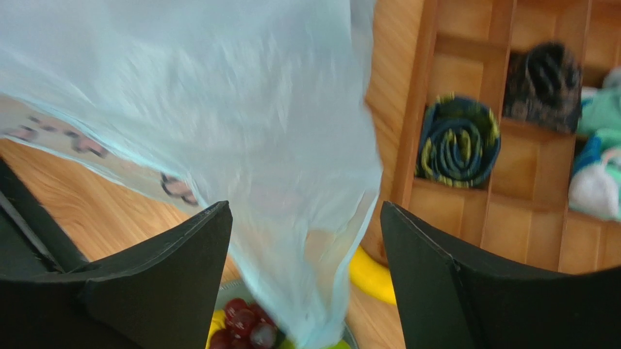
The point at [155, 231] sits 14 inches from the camera.
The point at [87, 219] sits 14 inches from the camera.
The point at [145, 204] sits 14 inches from the camera.
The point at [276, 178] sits 13 inches from the camera.
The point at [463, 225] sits 14 inches from the camera.
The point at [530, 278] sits 2 inches from the camera.
